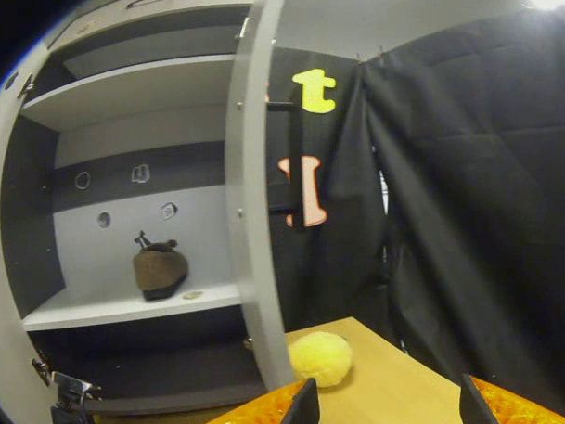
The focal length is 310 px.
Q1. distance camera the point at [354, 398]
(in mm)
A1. roughly 525 millimeters

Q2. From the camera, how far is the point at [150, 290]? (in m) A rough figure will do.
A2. roughly 0.44 meters

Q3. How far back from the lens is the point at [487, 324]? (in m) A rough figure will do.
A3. roughly 0.69 meters

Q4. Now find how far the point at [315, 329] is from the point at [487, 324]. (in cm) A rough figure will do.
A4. roughly 59 centimeters

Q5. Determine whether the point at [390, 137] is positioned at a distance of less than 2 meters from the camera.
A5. yes

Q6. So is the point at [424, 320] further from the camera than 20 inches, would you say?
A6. yes

